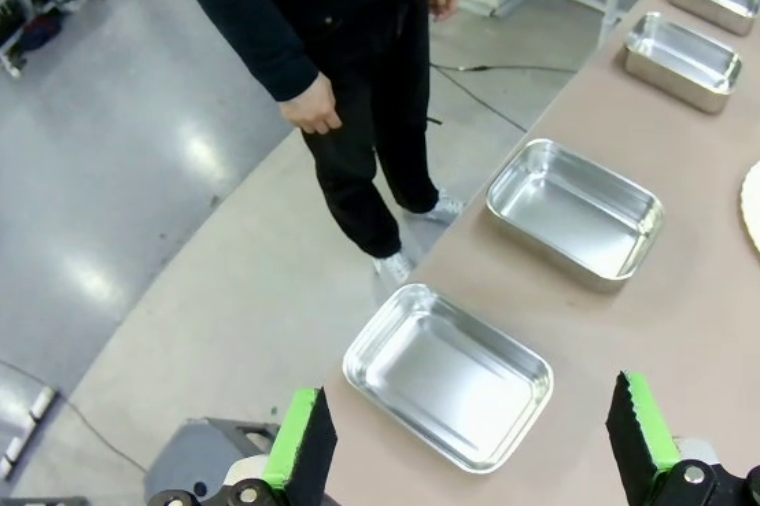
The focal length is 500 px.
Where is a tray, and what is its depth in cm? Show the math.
Pixel: (449, 375)
Edges: (410, 428), (485, 323)
Apparent size = sqrt((485 - 410)^2 + (428 - 323)^2) = 129 px
Actual size: about 12.9 cm
Distance = focal length * actual size / apparent size = 500 * 12.9 / 129 = 50.0 cm
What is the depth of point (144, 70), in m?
2.259
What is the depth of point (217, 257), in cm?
167.9
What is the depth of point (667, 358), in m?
0.499
